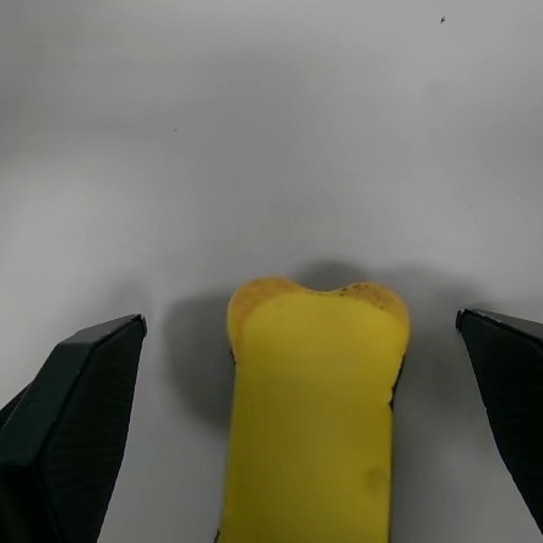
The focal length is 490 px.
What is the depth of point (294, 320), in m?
0.091
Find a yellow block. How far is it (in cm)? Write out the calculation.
Location: (318, 356)
Endpoints: (231, 427), (391, 437)
Size in the image = √((391 - 231)² + (437 - 427)²) = 160 px
Physical size ≈ 2.9 cm
Depth = focal length × physical size / size in the image = 490 × 2.9 / 160 = 8.9 cm
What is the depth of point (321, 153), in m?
0.119
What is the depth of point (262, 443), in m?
0.084
